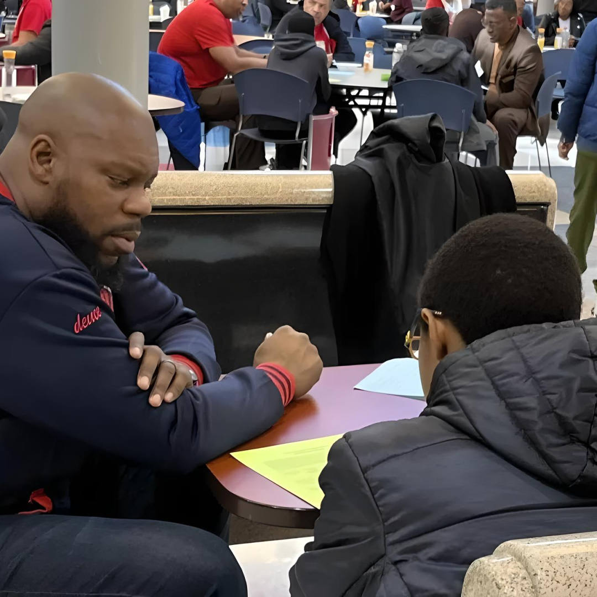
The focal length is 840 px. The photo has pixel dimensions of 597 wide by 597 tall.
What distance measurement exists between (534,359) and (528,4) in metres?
11.1

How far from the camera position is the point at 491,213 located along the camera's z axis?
8.55ft

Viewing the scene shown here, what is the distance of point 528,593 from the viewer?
0.65 meters

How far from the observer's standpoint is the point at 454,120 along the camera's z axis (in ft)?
18.0

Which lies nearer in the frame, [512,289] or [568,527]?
[568,527]

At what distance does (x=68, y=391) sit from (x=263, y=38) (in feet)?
23.4

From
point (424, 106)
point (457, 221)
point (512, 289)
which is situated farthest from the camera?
point (424, 106)

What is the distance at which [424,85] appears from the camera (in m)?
5.50

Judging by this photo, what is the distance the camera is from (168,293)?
1736mm

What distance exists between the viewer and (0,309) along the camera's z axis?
1136 millimetres

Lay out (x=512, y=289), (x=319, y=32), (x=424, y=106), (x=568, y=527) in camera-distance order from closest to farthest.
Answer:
1. (x=568, y=527)
2. (x=512, y=289)
3. (x=424, y=106)
4. (x=319, y=32)

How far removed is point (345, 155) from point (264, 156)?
5.10ft

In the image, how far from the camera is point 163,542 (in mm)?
1224

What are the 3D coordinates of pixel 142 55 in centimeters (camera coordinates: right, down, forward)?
(-51, -79, 275)

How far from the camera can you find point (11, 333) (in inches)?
44.8

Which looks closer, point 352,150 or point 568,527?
point 568,527

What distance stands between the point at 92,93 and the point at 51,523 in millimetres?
646

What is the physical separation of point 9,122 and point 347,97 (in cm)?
377

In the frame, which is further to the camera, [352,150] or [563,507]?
[352,150]

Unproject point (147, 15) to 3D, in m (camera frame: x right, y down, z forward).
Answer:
(-0.49, -0.93, 2.76)

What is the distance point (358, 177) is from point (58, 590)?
1710mm

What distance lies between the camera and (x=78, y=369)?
1.18 m

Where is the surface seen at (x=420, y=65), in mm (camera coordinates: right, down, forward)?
(834, -1588, 5750)
